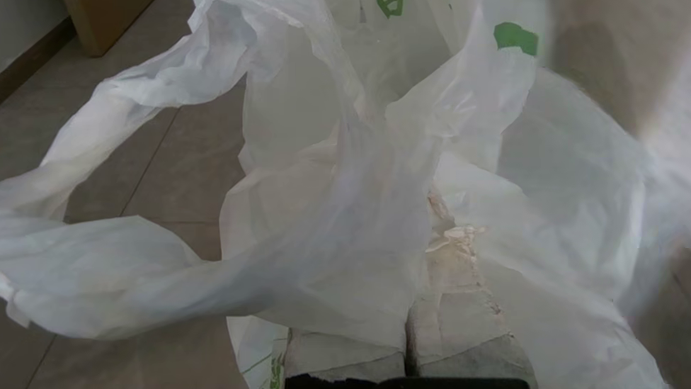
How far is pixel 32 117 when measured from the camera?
4.533ft

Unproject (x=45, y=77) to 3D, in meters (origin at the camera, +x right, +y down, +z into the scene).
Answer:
(-1.034, -0.403, 1.560)

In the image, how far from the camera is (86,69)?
1.601m

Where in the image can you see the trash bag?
(341,164)

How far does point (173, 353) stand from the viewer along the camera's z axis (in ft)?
2.691

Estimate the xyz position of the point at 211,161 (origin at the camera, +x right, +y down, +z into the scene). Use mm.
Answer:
(-355, -88, 1213)

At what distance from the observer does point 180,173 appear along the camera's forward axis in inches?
46.46

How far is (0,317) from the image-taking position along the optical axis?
2.868 ft

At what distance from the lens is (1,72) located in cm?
144.9

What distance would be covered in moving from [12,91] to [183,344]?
1202mm

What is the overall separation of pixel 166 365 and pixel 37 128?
936mm

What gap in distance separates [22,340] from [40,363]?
71mm

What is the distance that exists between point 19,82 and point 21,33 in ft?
0.572

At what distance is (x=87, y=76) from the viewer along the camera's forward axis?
1.558m

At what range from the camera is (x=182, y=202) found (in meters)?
1.104
